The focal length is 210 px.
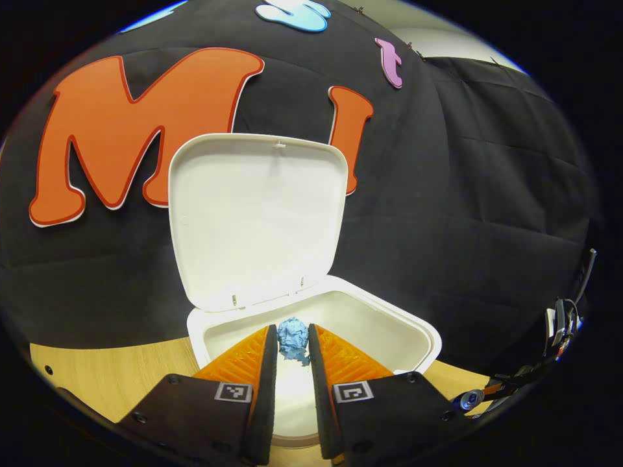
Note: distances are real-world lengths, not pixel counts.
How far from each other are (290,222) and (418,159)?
0.59 metres

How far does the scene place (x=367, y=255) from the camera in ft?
2.24

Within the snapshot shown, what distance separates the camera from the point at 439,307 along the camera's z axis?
1.932 ft

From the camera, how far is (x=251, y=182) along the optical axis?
18.1cm

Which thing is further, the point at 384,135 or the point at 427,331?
the point at 384,135

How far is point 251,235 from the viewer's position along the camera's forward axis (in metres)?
0.20

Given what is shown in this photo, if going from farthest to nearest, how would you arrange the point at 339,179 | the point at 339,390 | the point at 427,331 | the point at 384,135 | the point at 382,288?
the point at 382,288 → the point at 384,135 → the point at 339,179 → the point at 427,331 → the point at 339,390

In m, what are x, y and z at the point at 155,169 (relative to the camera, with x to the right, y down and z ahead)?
(-0.209, -0.102, 0.212)

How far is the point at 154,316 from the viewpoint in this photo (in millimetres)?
287

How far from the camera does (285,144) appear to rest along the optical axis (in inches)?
7.28

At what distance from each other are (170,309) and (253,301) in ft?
0.77

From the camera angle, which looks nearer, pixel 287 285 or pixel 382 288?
pixel 287 285

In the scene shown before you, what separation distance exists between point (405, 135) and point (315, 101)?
15.52 inches

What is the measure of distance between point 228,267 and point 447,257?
0.68 metres

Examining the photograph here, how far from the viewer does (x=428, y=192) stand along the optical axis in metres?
0.61

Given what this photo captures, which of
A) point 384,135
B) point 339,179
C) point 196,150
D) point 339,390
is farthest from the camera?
point 384,135

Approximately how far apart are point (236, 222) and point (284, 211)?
0.176ft

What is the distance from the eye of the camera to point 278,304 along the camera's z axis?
0.24 m

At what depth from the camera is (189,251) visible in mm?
162

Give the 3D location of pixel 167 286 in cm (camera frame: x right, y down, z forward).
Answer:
(-25.0, 10.5, 29.0)

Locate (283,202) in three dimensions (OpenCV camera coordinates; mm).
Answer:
(-29, -36, 210)

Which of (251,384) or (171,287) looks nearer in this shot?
(251,384)

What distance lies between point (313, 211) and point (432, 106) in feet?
2.49
